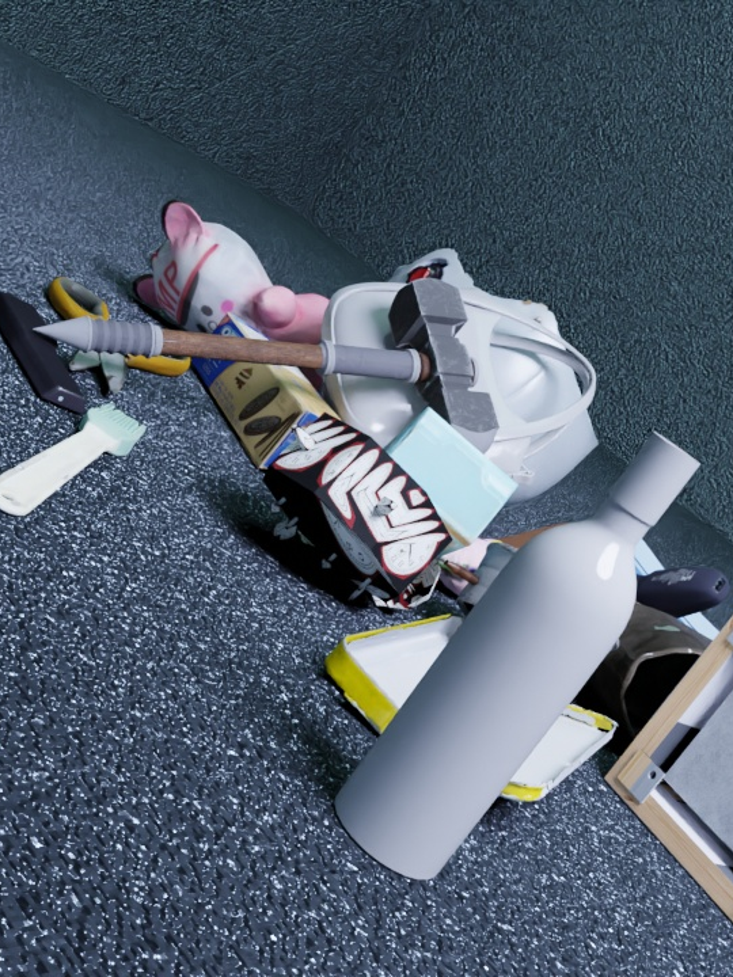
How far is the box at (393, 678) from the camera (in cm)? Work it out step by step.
Opposite edges: (354, 633), (568, 777)
Actual size ~ 14.1 cm
Size in the image = sqrt((568 - 354)**2 + (777 - 633)**2) = 258 px
Focal length ~ 1250 px
Depth = focal length * actual size / size in the image = 1250 * 14.1 / 258 = 68.3 cm
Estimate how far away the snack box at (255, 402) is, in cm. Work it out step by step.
Opposite edges: (216, 333), (298, 441)
Actual size ~ 10.6 cm
Size in the image = sqrt((298 - 216)**2 + (441 - 333)**2) = 136 px
Depth = focal length * actual size / size in the image = 1250 * 10.6 / 136 = 97.4 cm
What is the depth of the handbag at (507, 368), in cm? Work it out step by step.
Opposite edges: (323, 325), (597, 441)
Actual size ~ 23.9 cm
Size in the image = sqrt((597 - 323)**2 + (441 - 325)**2) = 298 px
Depth = focal length * actual size / size in the image = 1250 * 23.9 / 298 = 100.3 cm
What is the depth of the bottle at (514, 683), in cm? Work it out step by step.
Opposite edges: (681, 449), (367, 853)
Actual size ~ 20.1 cm
Size in the image = sqrt((681 - 367)**2 + (853 - 449)**2) = 512 px
Depth = focal length * actual size / size in the image = 1250 * 20.1 / 512 = 49.1 cm
